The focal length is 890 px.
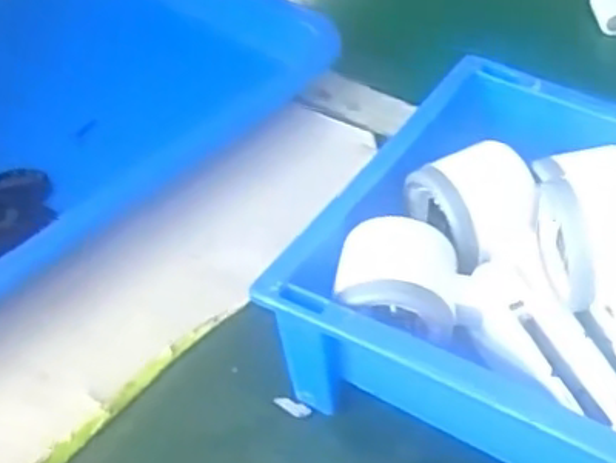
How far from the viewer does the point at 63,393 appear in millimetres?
480

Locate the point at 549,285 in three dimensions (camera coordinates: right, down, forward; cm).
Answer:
(11.1, 2.5, 40.0)

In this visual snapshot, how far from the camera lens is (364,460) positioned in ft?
1.433

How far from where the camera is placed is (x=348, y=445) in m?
0.443

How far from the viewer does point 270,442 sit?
1.455 feet

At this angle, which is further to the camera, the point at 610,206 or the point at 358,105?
the point at 358,105

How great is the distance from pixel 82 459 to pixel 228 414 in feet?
0.237

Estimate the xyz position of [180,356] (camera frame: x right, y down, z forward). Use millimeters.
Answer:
(-67, 67, 485)

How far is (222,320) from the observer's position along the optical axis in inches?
19.53

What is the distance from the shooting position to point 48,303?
48.9 cm

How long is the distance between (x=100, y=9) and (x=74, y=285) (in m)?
0.312

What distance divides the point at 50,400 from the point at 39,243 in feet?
0.274

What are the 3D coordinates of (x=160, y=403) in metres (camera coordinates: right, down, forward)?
(-0.074, 0.089, 0.463)

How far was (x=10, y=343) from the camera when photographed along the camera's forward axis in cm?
47.9

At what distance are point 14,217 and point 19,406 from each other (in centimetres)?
13.2

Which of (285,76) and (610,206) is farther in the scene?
(285,76)

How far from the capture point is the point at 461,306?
41.6 cm

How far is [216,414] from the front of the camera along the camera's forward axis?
1.494 feet

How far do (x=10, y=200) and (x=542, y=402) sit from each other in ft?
1.150

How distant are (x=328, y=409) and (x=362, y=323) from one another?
7.3 cm
